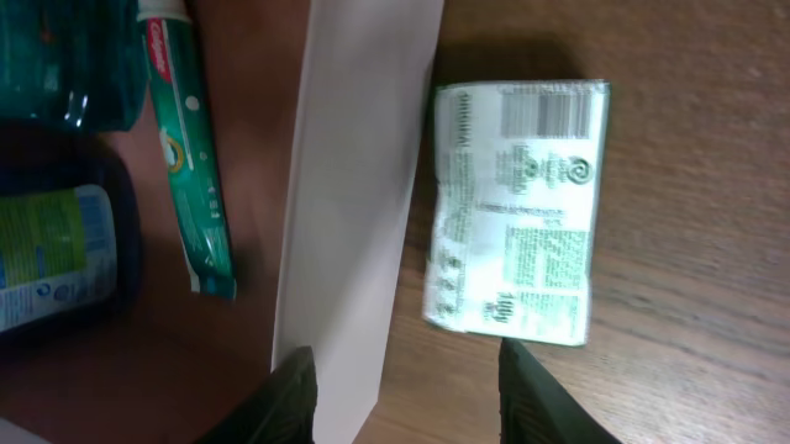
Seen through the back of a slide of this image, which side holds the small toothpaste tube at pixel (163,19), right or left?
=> Right
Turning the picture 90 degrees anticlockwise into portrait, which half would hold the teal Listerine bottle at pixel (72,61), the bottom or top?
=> Bottom
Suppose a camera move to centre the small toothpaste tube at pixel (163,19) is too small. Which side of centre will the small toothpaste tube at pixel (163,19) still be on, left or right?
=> Left
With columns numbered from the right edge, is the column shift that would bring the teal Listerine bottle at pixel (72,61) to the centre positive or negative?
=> Negative
